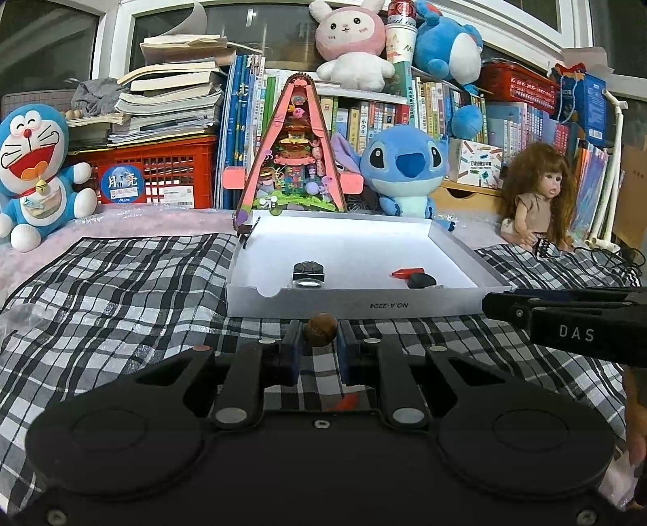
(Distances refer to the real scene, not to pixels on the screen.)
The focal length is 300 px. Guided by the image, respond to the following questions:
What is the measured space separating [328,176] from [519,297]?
33.6 cm

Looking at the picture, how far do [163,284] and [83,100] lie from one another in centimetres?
49.5

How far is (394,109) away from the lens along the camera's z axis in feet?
1.778

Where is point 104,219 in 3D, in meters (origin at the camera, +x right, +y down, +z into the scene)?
(-0.386, -0.063, 0.435)

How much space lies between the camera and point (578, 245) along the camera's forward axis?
526 mm

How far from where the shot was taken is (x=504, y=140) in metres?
0.567

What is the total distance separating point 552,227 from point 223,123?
70.3cm

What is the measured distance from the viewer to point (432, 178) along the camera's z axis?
460 mm

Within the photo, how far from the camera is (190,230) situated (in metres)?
0.432

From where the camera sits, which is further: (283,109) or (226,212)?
(226,212)

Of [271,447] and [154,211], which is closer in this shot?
[271,447]

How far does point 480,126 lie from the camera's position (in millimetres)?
541

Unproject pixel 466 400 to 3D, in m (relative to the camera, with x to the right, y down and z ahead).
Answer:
(0.035, 0.035, 0.060)

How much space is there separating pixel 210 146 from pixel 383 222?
32.7 centimetres

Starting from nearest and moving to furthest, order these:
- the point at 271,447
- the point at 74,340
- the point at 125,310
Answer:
the point at 271,447 < the point at 74,340 < the point at 125,310

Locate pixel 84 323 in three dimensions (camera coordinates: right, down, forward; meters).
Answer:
(-0.224, 0.065, 0.216)

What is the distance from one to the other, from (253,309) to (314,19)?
2.518ft

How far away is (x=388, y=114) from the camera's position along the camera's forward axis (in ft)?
1.799

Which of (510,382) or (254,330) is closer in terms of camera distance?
(510,382)

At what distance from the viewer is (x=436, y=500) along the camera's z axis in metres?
0.034

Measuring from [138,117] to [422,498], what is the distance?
1.956 feet

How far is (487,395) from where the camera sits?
61 mm

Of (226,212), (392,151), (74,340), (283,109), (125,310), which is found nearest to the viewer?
(74,340)
